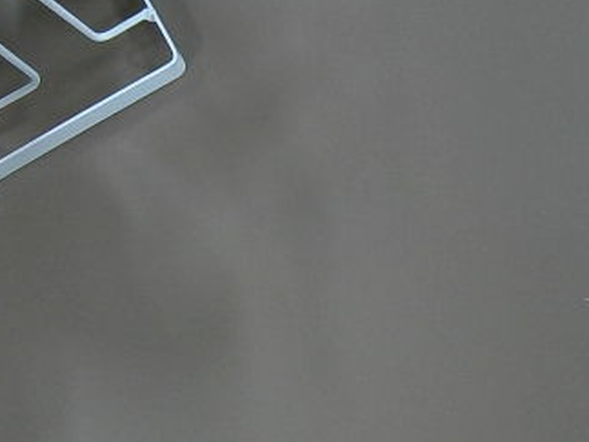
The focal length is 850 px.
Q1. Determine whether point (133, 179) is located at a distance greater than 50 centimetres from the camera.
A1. no

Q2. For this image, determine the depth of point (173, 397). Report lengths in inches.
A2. about 14.4 inches

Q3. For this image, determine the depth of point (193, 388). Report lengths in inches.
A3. about 14.4 inches

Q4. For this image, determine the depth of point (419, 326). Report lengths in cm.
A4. about 35.7 centimetres

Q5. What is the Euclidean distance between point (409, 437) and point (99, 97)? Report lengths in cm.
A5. about 20.2 centimetres

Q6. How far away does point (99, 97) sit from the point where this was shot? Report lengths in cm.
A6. about 38.9 centimetres

